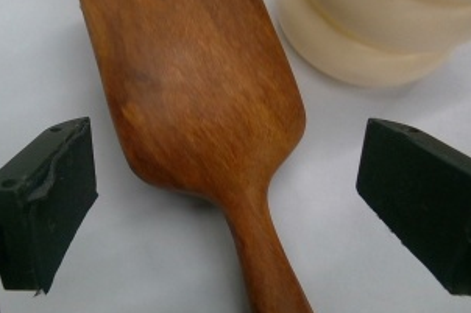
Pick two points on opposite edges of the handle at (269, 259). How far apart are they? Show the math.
Actual span: about 1.9 cm
Edge pixels: (241, 270), (285, 253)
Apparent span = sqrt((285 - 241)^2 + (270 - 253)^2) = 47 px
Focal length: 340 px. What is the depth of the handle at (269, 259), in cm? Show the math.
Depth = focal length * actual span / apparent span = 340 * 1.9 / 47 = 13.7 cm
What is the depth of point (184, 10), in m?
0.147
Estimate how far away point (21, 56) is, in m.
0.189
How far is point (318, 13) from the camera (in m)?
0.169
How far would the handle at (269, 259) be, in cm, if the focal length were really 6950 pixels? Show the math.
Depth = focal length * actual span / apparent span = 6950 * 1.9 / 47 = 281.0 cm
